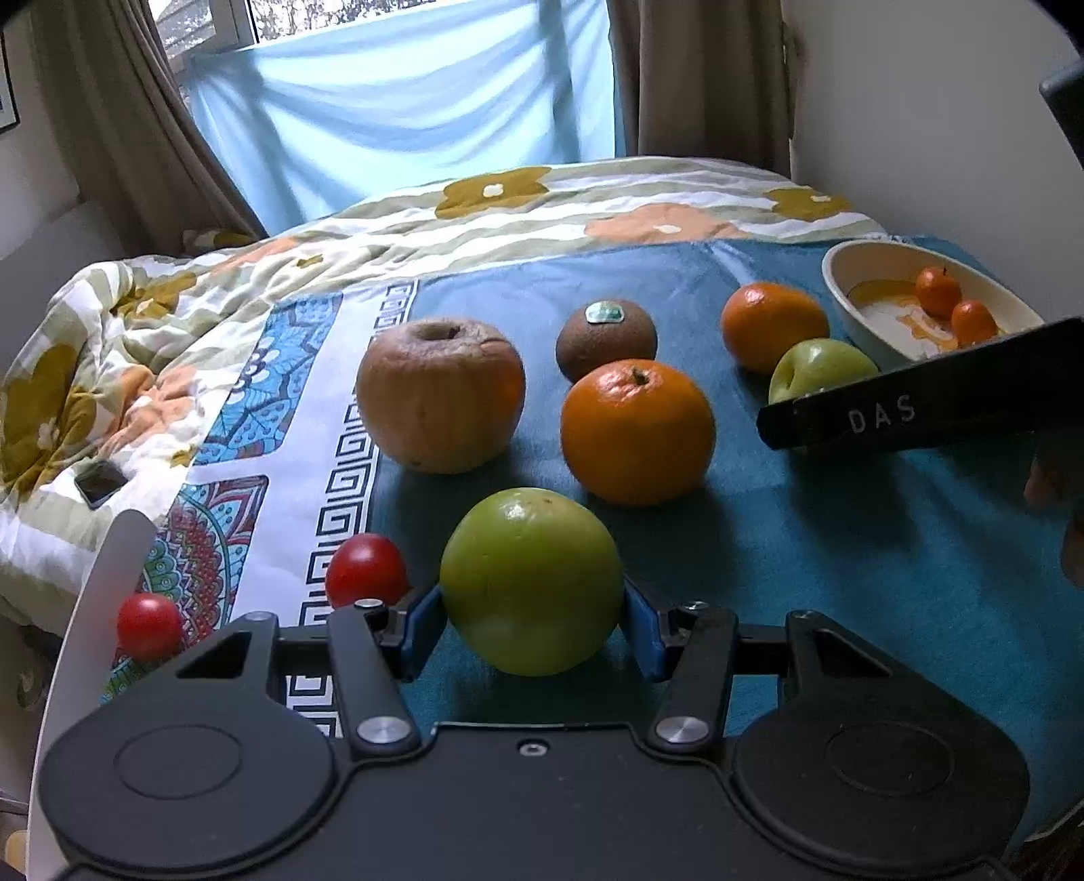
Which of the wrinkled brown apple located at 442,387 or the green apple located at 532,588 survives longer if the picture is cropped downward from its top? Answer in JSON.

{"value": "the green apple"}

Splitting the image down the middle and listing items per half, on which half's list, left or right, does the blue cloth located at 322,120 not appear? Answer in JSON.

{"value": "right"}

